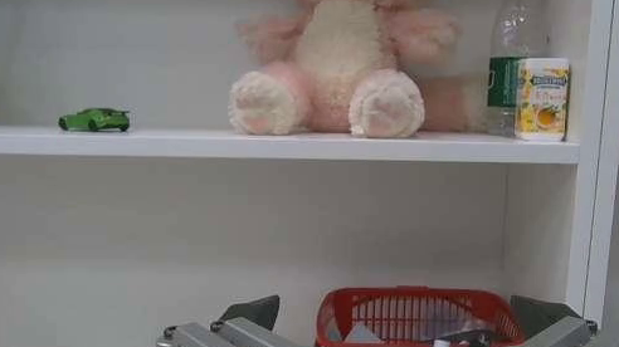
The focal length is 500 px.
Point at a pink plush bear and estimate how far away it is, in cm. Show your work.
Pixel: (331, 77)
Opposite edges: (270, 18), (453, 45)
Size in the image = sqrt((453 - 270)^2 + (45 - 18)^2) = 185 px
Actual size ≈ 21.3 cm
Distance from the camera = focal length * actual size / size in the image = 500 * 21.3 / 185 = 57.6 cm
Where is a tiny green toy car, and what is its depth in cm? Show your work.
Pixel: (96, 118)
Opposite edges: (59, 120), (128, 120)
Size in the image = 128 - 59 = 69 px
Actual size ≈ 7.5 cm
Distance from the camera = focal length * actual size / size in the image = 500 * 7.5 / 69 = 54.3 cm
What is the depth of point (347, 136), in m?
0.52
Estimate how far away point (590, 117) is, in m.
0.45
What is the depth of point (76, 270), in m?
0.74
